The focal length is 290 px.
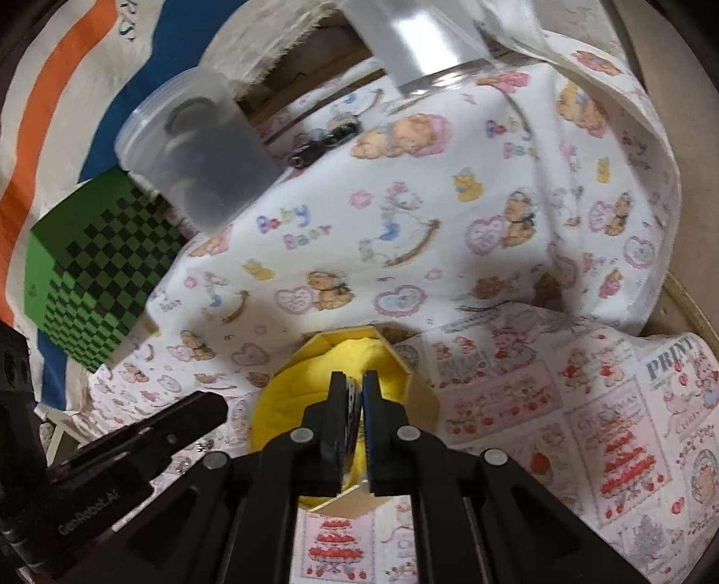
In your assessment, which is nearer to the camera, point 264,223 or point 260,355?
point 264,223

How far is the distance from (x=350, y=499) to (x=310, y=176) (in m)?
0.165

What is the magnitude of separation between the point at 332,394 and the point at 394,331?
4.48 inches

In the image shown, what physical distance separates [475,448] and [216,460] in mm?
127

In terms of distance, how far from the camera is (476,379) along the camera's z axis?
0.529 ft

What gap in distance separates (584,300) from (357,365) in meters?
0.170

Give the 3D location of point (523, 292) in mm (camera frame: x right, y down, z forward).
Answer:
(119, -1, 181)

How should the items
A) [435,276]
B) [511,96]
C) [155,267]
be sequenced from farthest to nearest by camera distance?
1. [155,267]
2. [435,276]
3. [511,96]

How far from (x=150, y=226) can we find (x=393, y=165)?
24.6cm

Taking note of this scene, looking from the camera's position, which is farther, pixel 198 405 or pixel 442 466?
pixel 198 405

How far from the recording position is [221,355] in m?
0.218

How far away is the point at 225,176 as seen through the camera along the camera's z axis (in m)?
0.152

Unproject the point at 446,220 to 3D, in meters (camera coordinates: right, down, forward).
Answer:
(0.046, -0.039, 0.144)

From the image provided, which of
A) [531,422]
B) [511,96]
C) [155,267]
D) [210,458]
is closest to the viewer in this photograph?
[210,458]

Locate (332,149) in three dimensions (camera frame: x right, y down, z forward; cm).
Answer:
(-1.4, -7.6, 13.7)

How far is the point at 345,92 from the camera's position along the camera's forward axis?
193mm

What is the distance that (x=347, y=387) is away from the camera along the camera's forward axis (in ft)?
0.359

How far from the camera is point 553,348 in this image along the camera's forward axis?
0.145 metres

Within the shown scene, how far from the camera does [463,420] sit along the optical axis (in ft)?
0.471

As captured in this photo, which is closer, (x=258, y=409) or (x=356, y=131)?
(x=356, y=131)

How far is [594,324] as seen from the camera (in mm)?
136

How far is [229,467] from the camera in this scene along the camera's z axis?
0.194ft
